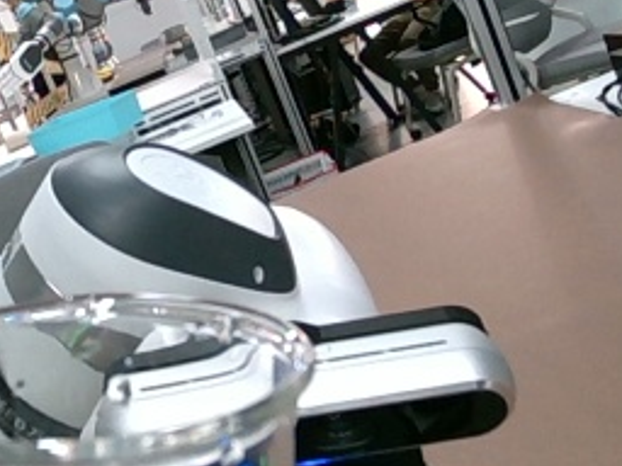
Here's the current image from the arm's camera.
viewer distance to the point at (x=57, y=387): 14.1cm.
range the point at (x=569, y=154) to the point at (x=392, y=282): 32.2cm.
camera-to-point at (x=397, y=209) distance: 123.3cm.
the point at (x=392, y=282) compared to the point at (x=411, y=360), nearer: The point at (x=411, y=360).
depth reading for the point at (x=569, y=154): 118.4cm.
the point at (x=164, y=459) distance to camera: 10.2cm.
